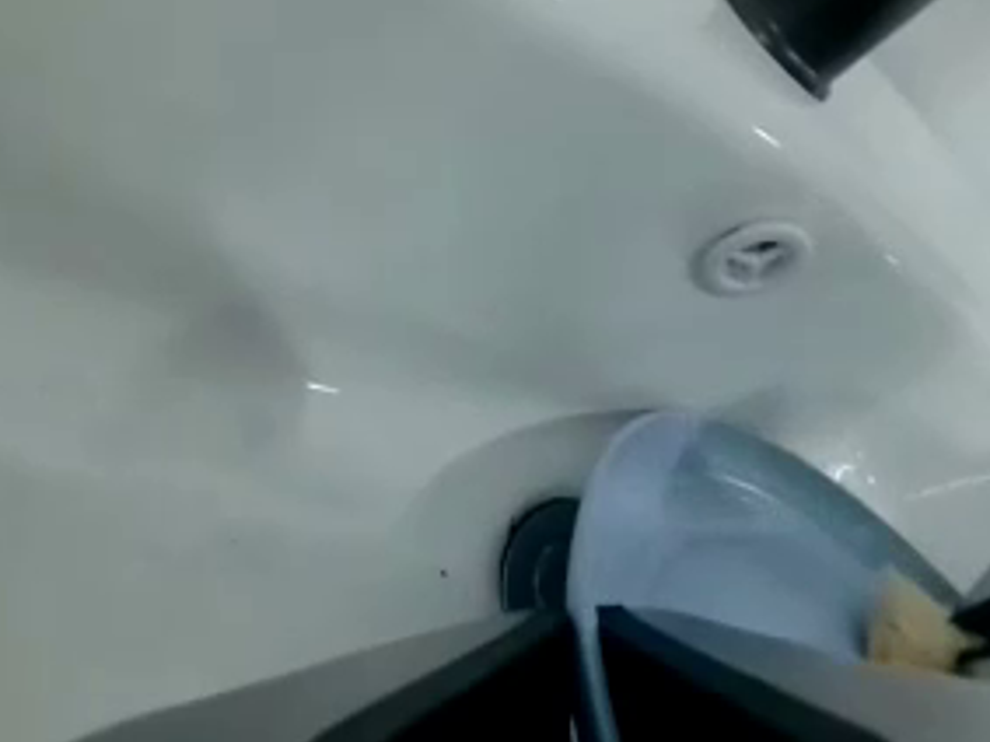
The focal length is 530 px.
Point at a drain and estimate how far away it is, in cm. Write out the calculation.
Position in the image: (743, 260)
Endpoints: (698, 283), (801, 231)
Size in the image = √((801 − 698)² + (283 − 231)²) = 115 px
True size ≈ 3.1 cm
Depth = focal length × true size / size in the image = 530 × 3.1 / 115 = 14.3 cm
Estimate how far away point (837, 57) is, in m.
0.13
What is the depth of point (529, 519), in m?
0.16
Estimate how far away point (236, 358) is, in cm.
11.8
